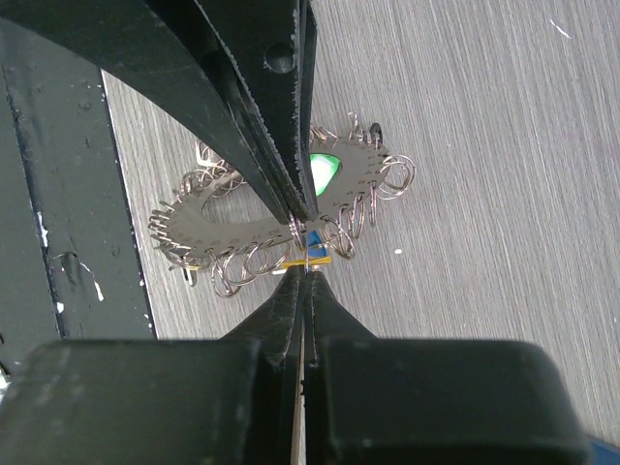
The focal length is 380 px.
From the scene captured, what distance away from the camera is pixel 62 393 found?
31 mm

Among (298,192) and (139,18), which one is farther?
(298,192)

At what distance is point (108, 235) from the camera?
10.49 inches

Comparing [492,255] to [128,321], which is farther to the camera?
[492,255]

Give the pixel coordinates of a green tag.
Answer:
(323,170)

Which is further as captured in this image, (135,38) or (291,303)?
(291,303)

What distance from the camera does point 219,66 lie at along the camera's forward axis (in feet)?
0.30

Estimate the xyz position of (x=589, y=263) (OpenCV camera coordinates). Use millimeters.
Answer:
(237, 27, 320)

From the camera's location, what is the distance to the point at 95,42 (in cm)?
7.4

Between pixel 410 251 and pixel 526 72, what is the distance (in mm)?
182

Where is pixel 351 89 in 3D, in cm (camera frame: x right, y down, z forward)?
(3.1, -11.1, 29.4)

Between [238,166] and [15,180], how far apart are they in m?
0.22

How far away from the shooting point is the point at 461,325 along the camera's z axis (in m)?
0.30

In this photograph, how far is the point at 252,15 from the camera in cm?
7.7

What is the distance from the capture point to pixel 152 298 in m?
0.27

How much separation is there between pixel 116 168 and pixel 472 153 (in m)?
0.27

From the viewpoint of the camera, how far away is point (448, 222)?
0.993ft

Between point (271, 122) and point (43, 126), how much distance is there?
0.776ft
